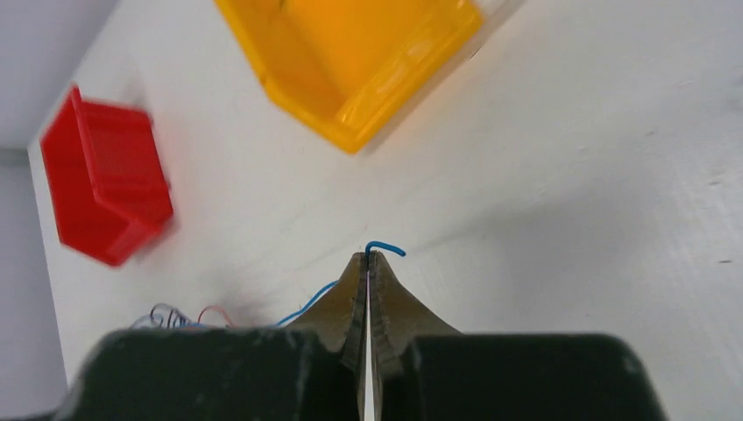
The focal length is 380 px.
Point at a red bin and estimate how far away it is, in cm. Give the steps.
Pixel: (99, 153)
Endpoints: (90, 101), (123, 261)
Apparent size = √((123 − 90)² + (261 − 101)²) = 163 px
Physical size ≈ 18.6 cm
Depth = focal length × physical size / apparent size = 380 × 18.6 / 163 = 43.4 cm
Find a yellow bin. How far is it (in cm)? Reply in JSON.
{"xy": [344, 54], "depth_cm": 30.1}
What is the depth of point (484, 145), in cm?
24.7
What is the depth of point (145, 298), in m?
0.48
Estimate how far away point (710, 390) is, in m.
0.18
